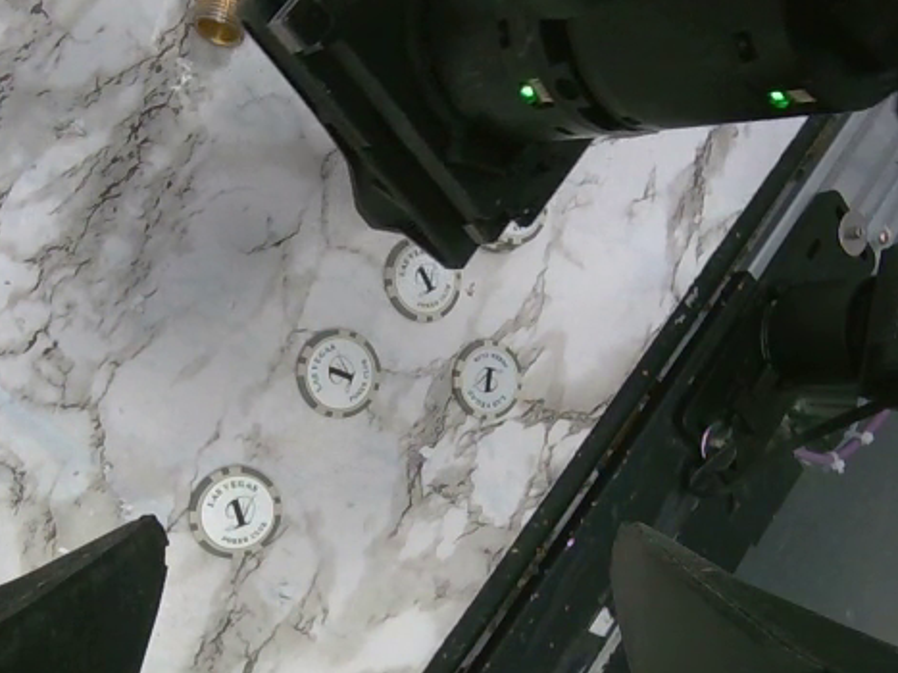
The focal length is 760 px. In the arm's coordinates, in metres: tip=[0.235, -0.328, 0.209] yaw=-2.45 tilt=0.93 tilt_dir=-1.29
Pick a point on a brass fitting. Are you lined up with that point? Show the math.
Brass fitting: at (214, 10)
Going straight down, the gripper lands at: (191, 473)
Gap right in the picture ≈ 0.004 m
Gap up in the picture ≈ 0.179 m
Picture right, in the arm's axes = (cos(yaw), sin(yaw)) = (cos(-2.45), sin(-2.45)) = (-0.770, -0.638)
Picture up, in the arm's axes = (-sin(yaw), cos(yaw)) = (0.638, -0.770)
Move = gap right * picture right + gap up * picture up = 0.004 * (-0.770, -0.638) + 0.179 * (0.638, -0.770) = (0.111, -0.140) m
Goal = tip + move = (0.235, -0.328) + (0.111, -0.140) = (0.346, -0.468) m
Distance to move = sqrt(0.111^2 + (-0.140)^2) = 0.179 m
Lined up (within 0.02 m)? 0.179 >= 0.02, so no
